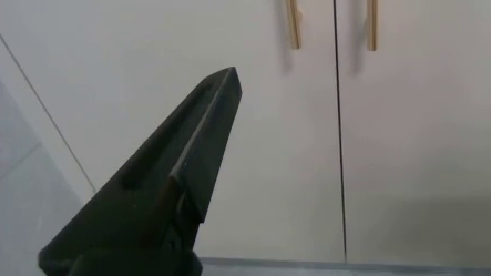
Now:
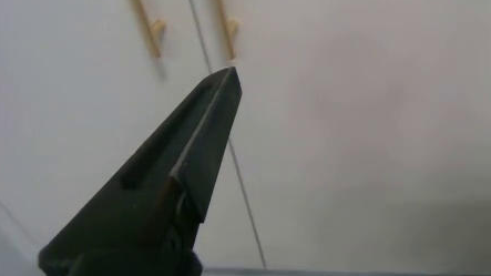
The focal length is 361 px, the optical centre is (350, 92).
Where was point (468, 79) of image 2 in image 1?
out of view
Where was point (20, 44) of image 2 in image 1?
[152, 37]
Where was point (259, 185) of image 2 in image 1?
[358, 177]
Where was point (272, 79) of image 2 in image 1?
[396, 70]
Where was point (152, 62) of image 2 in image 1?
[280, 54]
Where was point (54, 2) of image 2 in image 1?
out of view
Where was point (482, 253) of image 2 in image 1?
out of view
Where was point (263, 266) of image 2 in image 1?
[340, 259]
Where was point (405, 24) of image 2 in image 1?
out of view
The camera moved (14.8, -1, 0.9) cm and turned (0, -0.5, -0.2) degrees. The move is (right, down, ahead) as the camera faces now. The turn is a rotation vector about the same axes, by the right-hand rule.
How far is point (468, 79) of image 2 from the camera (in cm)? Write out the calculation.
Match in image 1: out of view, so can't triangulate
Estimated depth ≈ 40.6 cm
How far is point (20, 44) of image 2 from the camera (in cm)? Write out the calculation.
Match in image 1: (152, 37)
Lens distortion: too large to triangulate
Estimated depth ≈ 39.1 cm
